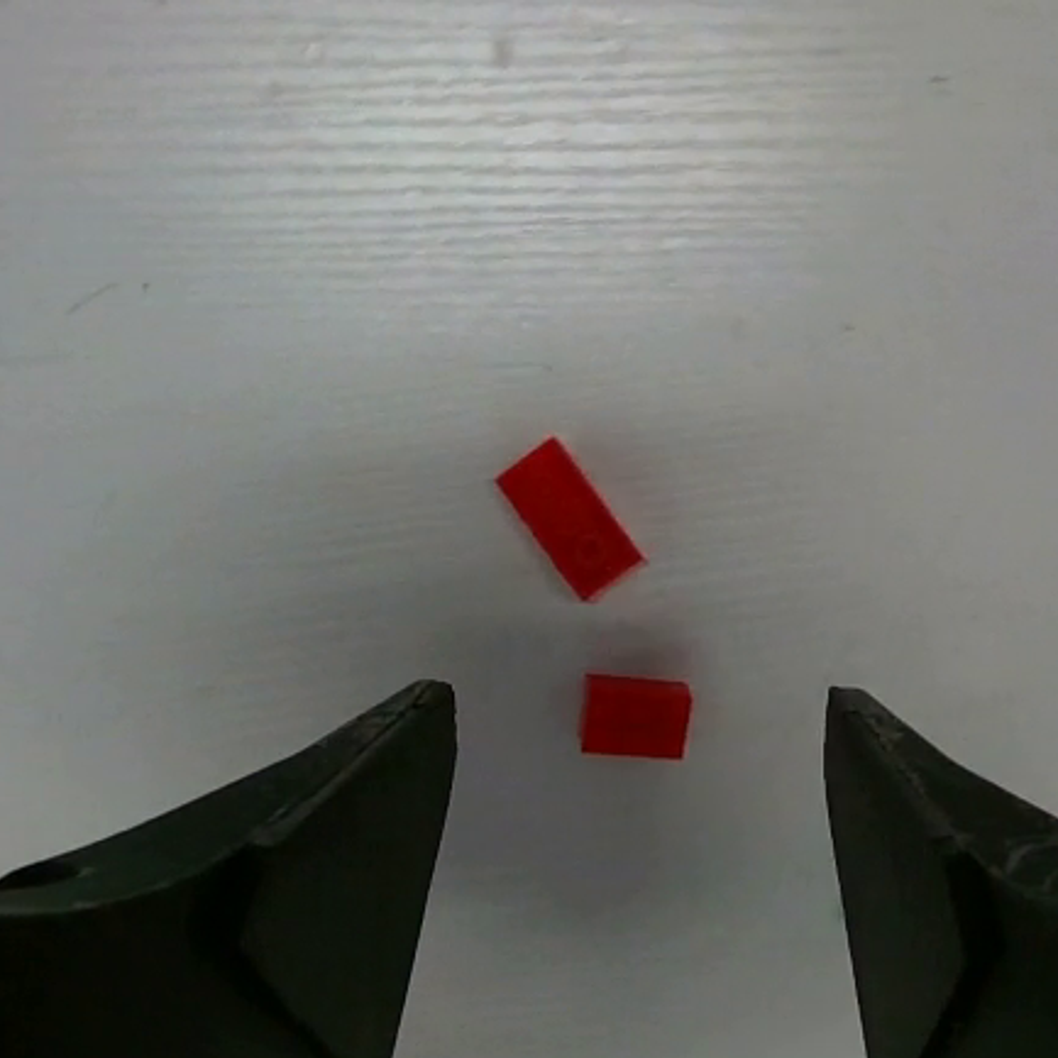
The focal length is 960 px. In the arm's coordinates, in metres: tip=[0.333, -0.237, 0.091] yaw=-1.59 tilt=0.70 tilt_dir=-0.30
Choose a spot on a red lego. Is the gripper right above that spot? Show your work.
Red lego: at (568, 514)
Going straight down, the gripper lands at: (578, 601)
Error right in the picture ~ -0.002 m
Error up in the picture ~ 0.021 m
Picture right, in the arm's axes = (cos(yaw), sin(yaw)) = (cos(-1.59), sin(-1.59)) = (-0.019, -1.000)
Picture up, in the arm's axes = (-sin(yaw), cos(yaw)) = (1.000, -0.019)
Move = error right * picture right + error up * picture up = -0.002 * (-0.019, -1.000) + 0.021 * (1.000, -0.019) = (0.021, 0.002) m
Goal = tip + move = (0.333, -0.237) + (0.021, 0.002) = (0.354, -0.235) m
Length of the move = sqrt(0.021**2 + 0.002**2) = 0.021 m
Lined up (within 0.02 m)? 0.021 >= 0.02, so no
